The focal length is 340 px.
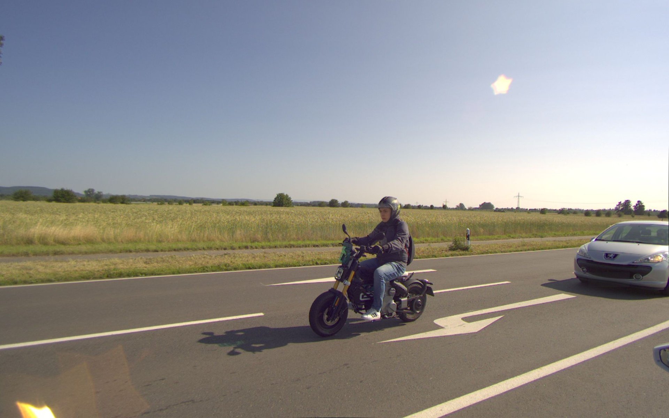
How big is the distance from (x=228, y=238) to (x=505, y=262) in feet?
39.7

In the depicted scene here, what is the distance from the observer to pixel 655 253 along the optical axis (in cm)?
706

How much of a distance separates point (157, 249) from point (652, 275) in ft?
49.5

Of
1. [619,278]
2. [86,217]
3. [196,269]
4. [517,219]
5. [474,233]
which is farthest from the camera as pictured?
[517,219]

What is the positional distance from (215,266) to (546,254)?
39.7 feet

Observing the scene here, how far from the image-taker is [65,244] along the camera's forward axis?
13.5 metres

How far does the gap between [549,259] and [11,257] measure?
1755cm

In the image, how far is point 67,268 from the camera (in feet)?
26.8

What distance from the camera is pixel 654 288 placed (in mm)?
7228

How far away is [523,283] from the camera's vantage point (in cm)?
750

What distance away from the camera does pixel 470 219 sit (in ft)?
86.1

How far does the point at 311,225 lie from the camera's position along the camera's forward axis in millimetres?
19978

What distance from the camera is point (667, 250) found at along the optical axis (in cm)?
717

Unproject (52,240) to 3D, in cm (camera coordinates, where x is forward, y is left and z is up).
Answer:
(1406, 1168, -115)

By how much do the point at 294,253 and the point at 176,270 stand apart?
428 cm

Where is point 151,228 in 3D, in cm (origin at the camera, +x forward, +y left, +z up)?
(1676, 909, -80)

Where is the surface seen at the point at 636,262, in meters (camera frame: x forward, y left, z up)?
(6.96, -6.07, -1.00)

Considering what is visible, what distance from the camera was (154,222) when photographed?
17.2 meters

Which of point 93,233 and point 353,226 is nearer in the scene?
point 93,233

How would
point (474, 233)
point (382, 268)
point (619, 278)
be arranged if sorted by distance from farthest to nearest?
point (474, 233) > point (619, 278) > point (382, 268)

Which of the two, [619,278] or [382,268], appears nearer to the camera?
[382,268]

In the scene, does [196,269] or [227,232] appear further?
[227,232]

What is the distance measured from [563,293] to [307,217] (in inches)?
598
